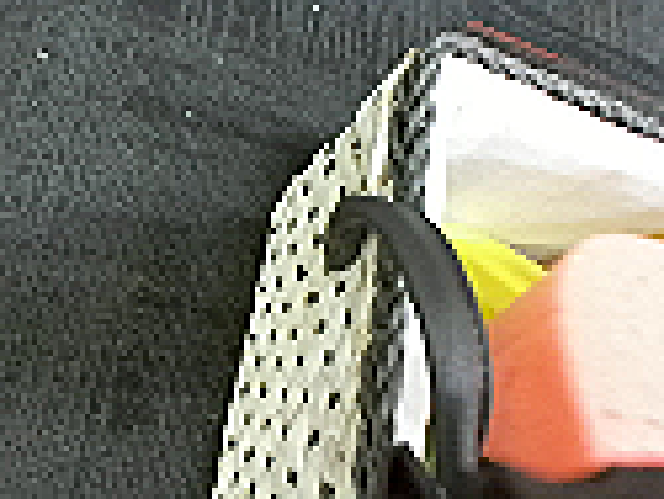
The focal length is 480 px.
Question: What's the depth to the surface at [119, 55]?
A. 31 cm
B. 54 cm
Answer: A

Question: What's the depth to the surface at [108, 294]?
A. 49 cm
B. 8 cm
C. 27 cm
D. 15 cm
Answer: C

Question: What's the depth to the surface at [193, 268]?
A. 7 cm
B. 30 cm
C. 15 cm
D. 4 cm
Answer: B

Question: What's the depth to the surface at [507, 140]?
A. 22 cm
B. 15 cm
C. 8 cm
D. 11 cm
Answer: A

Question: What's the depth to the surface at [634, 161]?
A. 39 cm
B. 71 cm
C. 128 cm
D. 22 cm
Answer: D

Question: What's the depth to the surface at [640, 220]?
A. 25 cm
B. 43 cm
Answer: A

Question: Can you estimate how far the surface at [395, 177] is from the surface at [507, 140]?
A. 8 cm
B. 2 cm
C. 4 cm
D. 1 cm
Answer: A

